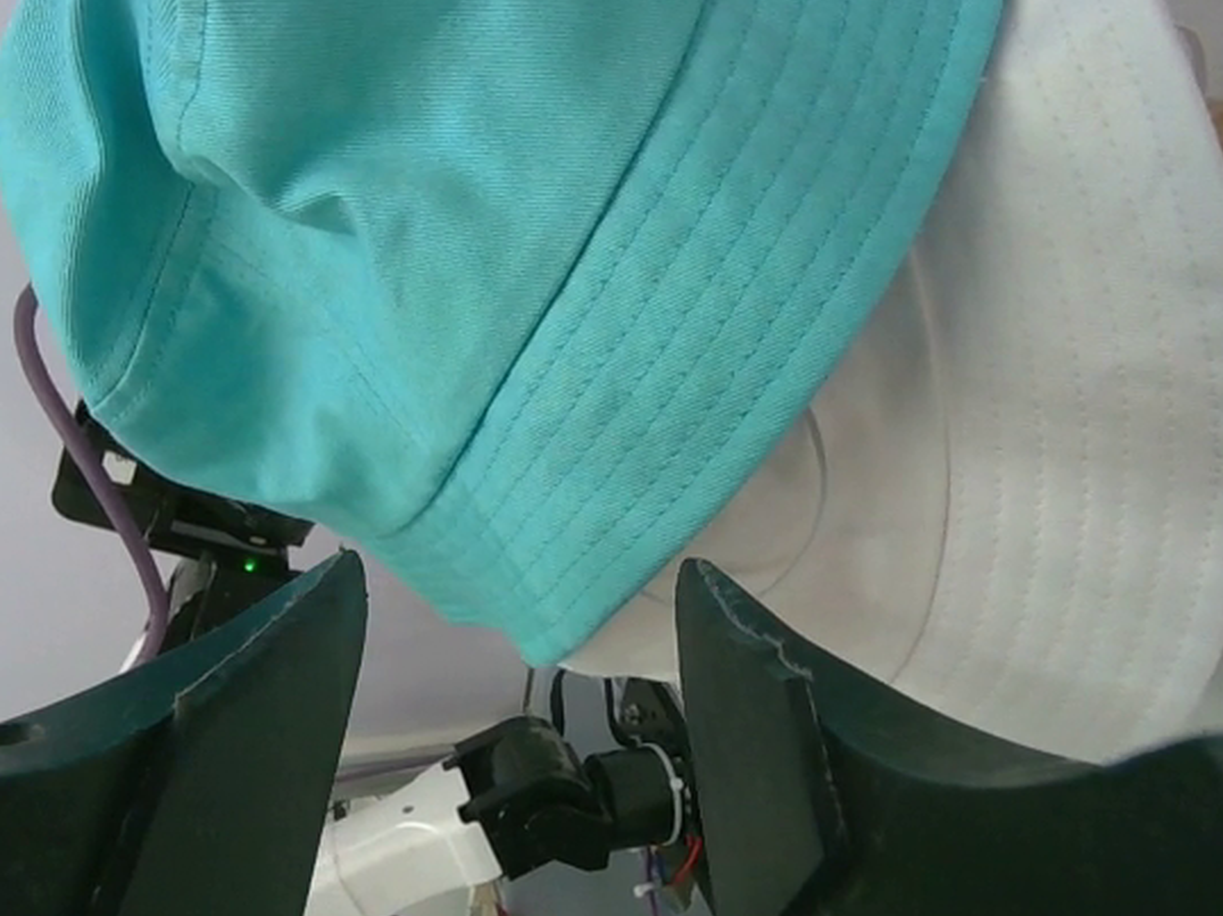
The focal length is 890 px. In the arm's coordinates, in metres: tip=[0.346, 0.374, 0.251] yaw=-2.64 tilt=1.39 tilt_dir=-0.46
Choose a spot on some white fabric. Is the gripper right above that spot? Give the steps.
White fabric: pixel (1003, 514)
Going straight down, the gripper lands at: (1021, 569)
Offset right in the picture ≈ 0.000 m
Offset up in the picture ≈ 0.011 m
Picture right, in the arm's axes = (cos(yaw), sin(yaw)) = (cos(-2.64), sin(-2.64)) = (-0.877, -0.481)
Picture up, in the arm's axes = (-sin(yaw), cos(yaw)) = (0.481, -0.877)
Move = offset right · picture right + offset up · picture up = 0.000 · (-0.877, -0.481) + 0.011 · (0.481, -0.877) = (0.005, -0.010) m
Target = tip + move = (0.346, 0.374) + (0.005, -0.010) = (0.351, 0.364) m
Length of the move = √(0.005² + (-0.010)²) = 0.011 m
Lined up (within 0.02 m)? 0.011 < 0.02, so yes
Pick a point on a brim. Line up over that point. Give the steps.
Brim: pixel (755, 230)
Going straight down, the gripper lands at: (1021, 569)
Offset right in the picture ≈ 0.016 m, ignoring height (the point only appears left of the landing spot because of the viewpoint)
Offset up in the picture ≈ 0.058 m
Picture right, in the arm's axes = (cos(yaw), sin(yaw)) = (cos(-2.64), sin(-2.64)) = (-0.877, -0.481)
Picture up, in the arm's axes = (-sin(yaw), cos(yaw)) = (0.481, -0.877)
Move = offset right · picture right + offset up · picture up = 0.016 · (-0.877, -0.481) + 0.058 · (0.481, -0.877) = (0.014, -0.059) m
Target = tip + move = (0.346, 0.374) + (0.014, -0.059) = (0.360, 0.315) m
Length of the move = √(0.014² + (-0.059)²) = 0.061 m
Lined up before the move (within 0.02 m)? 0.061 ≥ 0.02, so no
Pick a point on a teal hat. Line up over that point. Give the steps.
Teal hat: pixel (453, 242)
Going straight down, the gripper lands at: (1021, 569)
Offset right in the picture ≈ -0.011 m
Offset up in the picture ≈ 0.059 m
Picture right, in the arm's axes = (cos(yaw), sin(yaw)) = (cos(-2.64), sin(-2.64)) = (-0.877, -0.481)
Picture up, in the arm's axes = (-sin(yaw), cos(yaw)) = (0.481, -0.877)
Move = offset right · picture right + offset up · picture up = -0.011 · (-0.877, -0.481) + 0.059 · (0.481, -0.877) = (0.038, -0.046) m
Target = tip + move = (0.346, 0.374) + (0.038, -0.046) = (0.384, 0.328) m
Length of the move = √(0.038² + (-0.046)²) = 0.060 m
Lined up before the move (within 0.02 m)? 0.060 ≥ 0.02, so no
